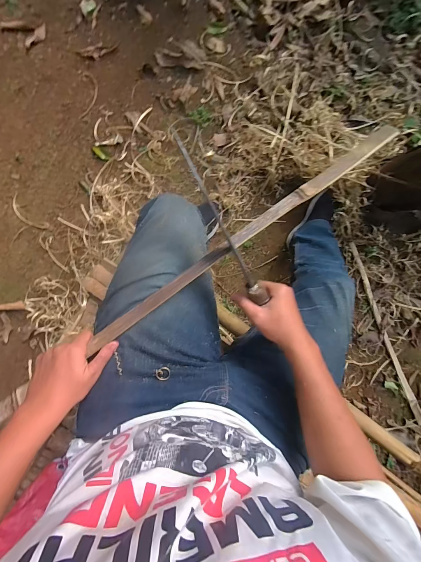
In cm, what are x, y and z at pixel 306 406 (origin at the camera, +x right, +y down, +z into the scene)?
(13.2, 17.2, 37.8)

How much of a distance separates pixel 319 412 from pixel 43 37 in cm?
137.4

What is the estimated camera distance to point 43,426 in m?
0.353

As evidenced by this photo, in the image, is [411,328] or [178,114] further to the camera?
[411,328]

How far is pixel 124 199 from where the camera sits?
97.5cm

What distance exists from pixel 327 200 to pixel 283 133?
26.9 centimetres

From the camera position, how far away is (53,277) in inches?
38.21

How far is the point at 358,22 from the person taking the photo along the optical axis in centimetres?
97.9

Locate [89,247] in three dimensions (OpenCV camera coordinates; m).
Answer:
(-0.425, -0.116, 0.967)

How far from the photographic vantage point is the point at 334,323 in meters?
0.526

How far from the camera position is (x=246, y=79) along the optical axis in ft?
3.258

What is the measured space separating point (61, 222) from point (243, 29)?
0.947m

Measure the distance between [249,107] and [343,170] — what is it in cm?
70.4

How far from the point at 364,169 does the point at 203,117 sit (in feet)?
1.875

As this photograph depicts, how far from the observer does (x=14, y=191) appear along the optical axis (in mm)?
970

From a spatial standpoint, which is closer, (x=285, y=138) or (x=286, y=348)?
(x=286, y=348)

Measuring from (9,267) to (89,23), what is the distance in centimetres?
89.5

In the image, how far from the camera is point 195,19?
0.978 metres

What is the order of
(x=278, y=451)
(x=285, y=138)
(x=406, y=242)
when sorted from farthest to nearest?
(x=406, y=242), (x=285, y=138), (x=278, y=451)

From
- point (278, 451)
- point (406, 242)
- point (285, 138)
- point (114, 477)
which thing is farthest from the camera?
point (406, 242)

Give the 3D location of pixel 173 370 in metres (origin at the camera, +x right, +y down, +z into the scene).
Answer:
(-0.054, 0.133, 0.408)

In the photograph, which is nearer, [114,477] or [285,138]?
[114,477]

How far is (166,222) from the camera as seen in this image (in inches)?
17.84
